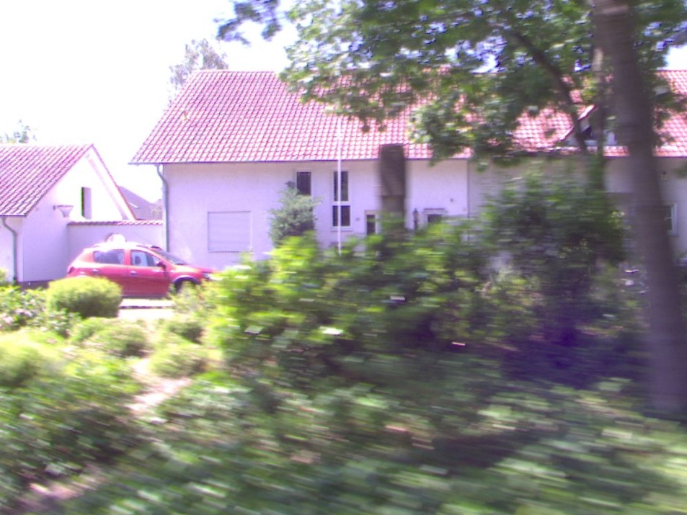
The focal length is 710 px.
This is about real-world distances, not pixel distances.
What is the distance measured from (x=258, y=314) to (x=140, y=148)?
20.0 m

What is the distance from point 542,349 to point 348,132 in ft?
59.6

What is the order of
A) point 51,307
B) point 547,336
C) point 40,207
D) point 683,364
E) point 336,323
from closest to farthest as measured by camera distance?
point 683,364, point 336,323, point 547,336, point 51,307, point 40,207

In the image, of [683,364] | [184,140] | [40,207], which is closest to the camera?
[683,364]

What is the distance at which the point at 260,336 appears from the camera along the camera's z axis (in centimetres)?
668

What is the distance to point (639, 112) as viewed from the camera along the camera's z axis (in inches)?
180

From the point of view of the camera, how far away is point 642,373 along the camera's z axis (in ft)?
20.3

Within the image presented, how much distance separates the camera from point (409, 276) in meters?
6.46

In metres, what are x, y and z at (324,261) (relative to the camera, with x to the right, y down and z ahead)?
(-0.17, 0.04, 7.28)

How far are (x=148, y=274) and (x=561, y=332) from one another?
1263 centimetres

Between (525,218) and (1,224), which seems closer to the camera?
(525,218)

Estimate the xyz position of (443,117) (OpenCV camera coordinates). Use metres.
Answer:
(1.86, -2.49, 12.94)

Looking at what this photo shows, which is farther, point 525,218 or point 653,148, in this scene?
point 525,218

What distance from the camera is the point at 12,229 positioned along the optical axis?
73.4 ft

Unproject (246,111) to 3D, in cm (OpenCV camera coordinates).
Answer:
(-356, -521, 2677)

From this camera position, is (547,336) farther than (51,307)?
No

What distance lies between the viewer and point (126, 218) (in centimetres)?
2923

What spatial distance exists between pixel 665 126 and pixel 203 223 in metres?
21.0

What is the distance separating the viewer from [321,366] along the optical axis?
20.3ft

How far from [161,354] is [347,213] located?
16.4 metres

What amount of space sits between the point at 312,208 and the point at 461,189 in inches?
197

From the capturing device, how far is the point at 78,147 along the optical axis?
25.6m

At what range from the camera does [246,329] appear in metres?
6.77
